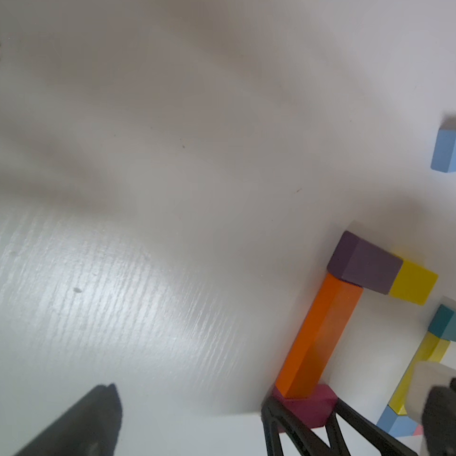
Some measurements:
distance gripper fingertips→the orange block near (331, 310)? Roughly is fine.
0.13 meters from the fingertips.
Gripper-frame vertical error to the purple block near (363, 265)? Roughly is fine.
The gripper's vertical error to the purple block near (363, 265), expressed in its own frame, is 0.04 meters down.
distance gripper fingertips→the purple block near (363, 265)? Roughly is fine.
0.14 meters from the fingertips.
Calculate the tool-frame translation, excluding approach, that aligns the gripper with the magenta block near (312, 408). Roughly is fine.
Move 0.03 meters to the right and 0.14 meters down.
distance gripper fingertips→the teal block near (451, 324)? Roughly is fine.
0.30 meters from the fingertips.
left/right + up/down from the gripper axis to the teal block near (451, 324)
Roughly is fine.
The in-plane displacement from the gripper axis to the teal block near (451, 324) amounts to 0.18 meters to the right and 0.14 meters down.
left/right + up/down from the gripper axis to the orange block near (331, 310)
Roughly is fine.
To line the gripper up with the orange block near (331, 310) in its own frame, it should move 0.04 meters to the right and 0.06 meters down.
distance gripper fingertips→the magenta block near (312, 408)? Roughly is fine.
0.17 meters from the fingertips.
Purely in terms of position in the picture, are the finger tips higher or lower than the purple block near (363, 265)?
In the picture, the finger tips appear lower than the purple block near (363, 265).
